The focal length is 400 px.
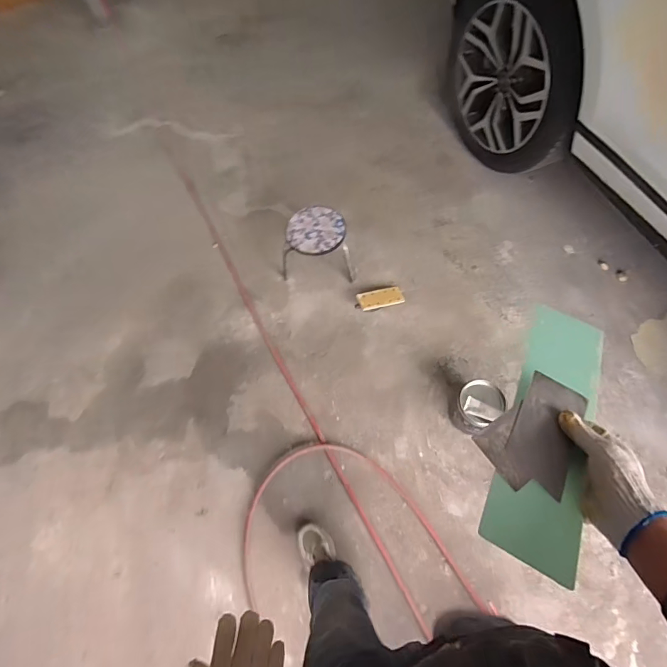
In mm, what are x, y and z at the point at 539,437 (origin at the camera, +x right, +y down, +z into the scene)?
(248, 126, 485)

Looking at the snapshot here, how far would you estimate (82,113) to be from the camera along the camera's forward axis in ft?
7.36

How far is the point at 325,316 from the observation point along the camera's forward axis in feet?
5.26

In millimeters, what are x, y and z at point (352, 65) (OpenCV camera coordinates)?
(108, -1532, 2296)

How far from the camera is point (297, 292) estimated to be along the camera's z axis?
1.65 m

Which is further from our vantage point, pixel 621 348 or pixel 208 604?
pixel 621 348

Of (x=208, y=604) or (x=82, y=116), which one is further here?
(x=82, y=116)

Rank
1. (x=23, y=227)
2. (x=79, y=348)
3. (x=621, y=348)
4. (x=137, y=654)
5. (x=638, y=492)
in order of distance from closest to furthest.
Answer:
(x=638, y=492) < (x=137, y=654) < (x=621, y=348) < (x=79, y=348) < (x=23, y=227)

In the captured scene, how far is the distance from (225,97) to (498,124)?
1.55m

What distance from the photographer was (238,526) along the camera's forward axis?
1.29 m

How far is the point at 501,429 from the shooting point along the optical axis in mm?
489

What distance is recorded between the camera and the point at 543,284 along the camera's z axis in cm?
159.5

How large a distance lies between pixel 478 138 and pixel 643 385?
125.1cm

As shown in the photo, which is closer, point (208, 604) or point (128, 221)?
point (208, 604)

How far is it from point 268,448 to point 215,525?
11.31 inches

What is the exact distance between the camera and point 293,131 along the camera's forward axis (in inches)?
85.77

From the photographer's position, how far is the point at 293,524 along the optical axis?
4.217 ft

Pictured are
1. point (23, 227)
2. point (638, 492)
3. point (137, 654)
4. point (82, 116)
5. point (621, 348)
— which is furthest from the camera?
point (82, 116)

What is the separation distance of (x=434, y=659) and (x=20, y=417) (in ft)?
5.40

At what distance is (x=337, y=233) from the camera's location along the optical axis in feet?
4.94

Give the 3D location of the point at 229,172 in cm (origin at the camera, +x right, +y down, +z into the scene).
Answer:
(-50.8, -78.6, 196.3)

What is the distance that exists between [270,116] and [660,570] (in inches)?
96.44

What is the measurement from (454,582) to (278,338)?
0.99 metres
